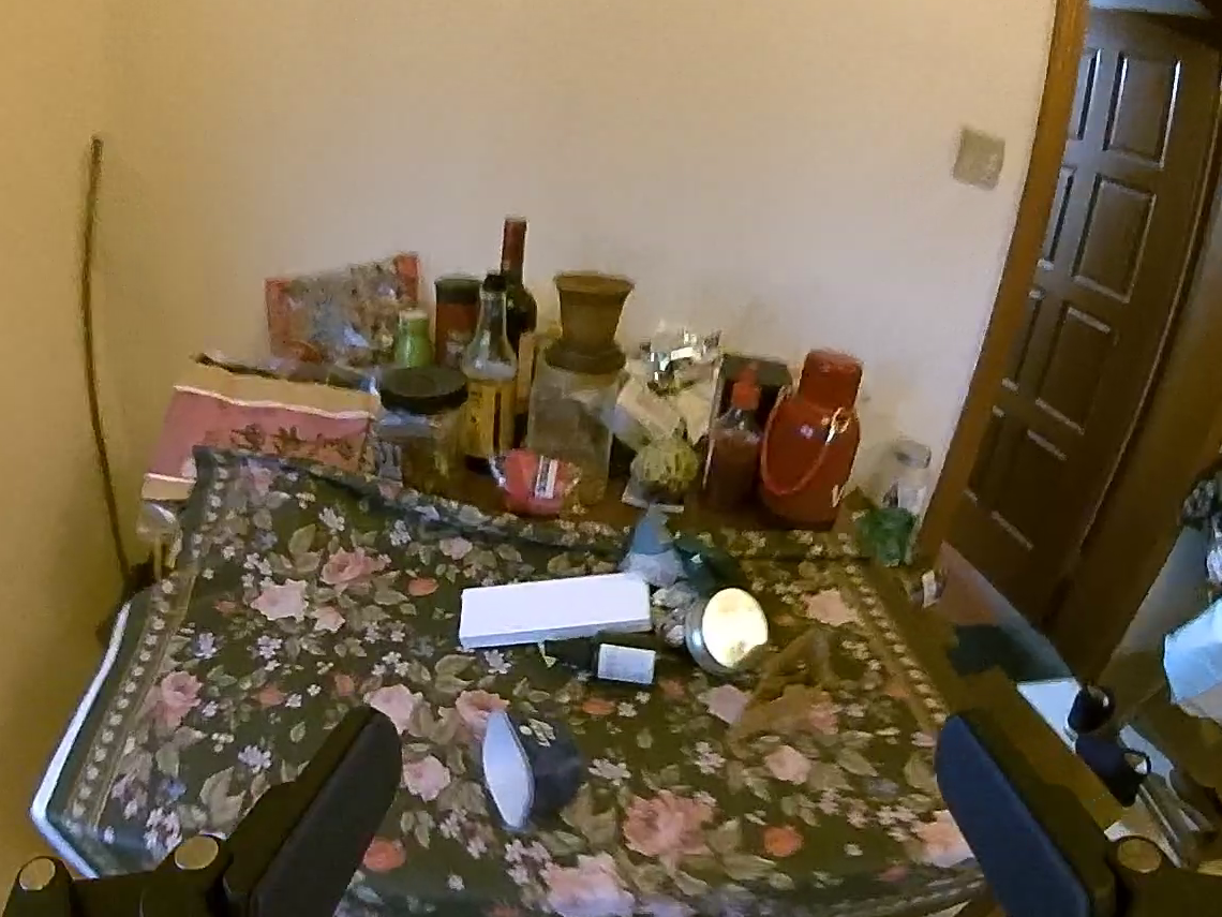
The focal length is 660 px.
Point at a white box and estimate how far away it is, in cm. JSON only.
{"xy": [550, 609], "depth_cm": 51.2}
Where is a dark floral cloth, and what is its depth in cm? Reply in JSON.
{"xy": [306, 600], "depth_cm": 51.4}
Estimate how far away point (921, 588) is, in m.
0.995
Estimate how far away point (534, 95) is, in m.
0.720
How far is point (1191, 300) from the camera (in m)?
1.184
